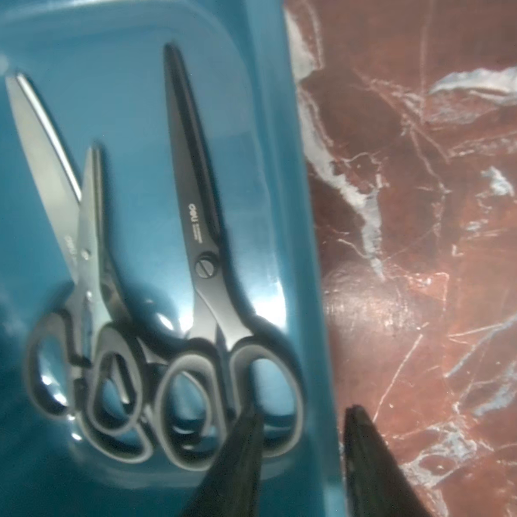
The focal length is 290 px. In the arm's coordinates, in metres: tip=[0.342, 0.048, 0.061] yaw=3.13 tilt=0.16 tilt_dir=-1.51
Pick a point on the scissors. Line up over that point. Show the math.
Scissors: pixel (105, 352)
Where the gripper would land: (304, 334)
Error right in the picture ≈ -0.090 m
Error up in the picture ≈ -0.003 m
Picture right, in the arm's axes = (cos(yaw), sin(yaw)) = (cos(3.13), sin(3.13)) = (-1.000, 0.012)
Picture up, in the arm's axes = (-sin(yaw), cos(yaw)) = (-0.012, -1.000)
Move = error right · picture right + error up · picture up = -0.090 · (-1.000, 0.012) + (-0.003) · (-0.012, -1.000) = (0.090, 0.002) m
Goal = tip + move = (0.342, 0.048) + (0.090, 0.002) = (0.432, 0.050) m
Distance to move = √(0.090² + 0.002²) = 0.090 m
Lined up before moving (within 0.02 m)? 0.090 ≥ 0.02, so no
